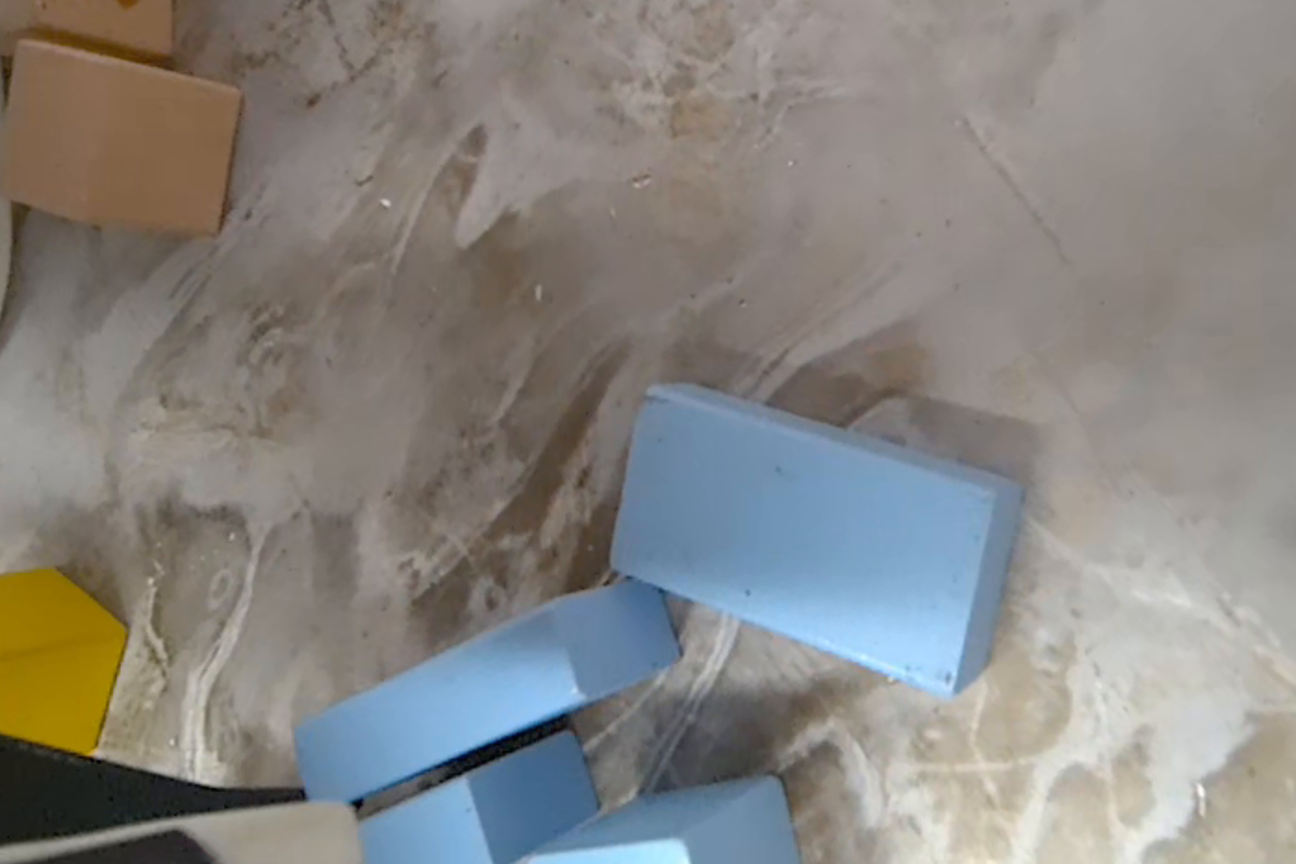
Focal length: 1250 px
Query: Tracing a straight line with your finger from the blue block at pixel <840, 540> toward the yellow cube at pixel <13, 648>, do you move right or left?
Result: left
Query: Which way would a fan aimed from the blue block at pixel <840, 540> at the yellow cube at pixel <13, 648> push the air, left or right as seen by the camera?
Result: left
